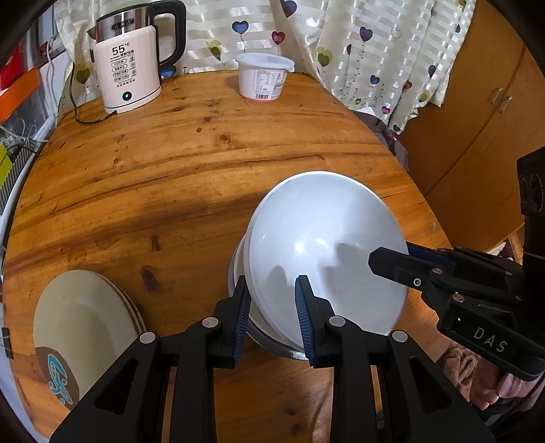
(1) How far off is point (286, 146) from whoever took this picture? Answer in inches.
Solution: Point (286, 146) sits about 12.0 in away.
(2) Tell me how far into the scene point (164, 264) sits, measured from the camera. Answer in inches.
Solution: That's 7.4 in.
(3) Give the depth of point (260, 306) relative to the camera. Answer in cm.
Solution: About 9.4 cm.
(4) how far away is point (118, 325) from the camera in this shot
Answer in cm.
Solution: I'd say 12.5 cm.
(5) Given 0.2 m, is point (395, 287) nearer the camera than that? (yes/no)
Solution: Yes.
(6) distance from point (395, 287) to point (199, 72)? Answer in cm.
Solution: ~63.7 cm
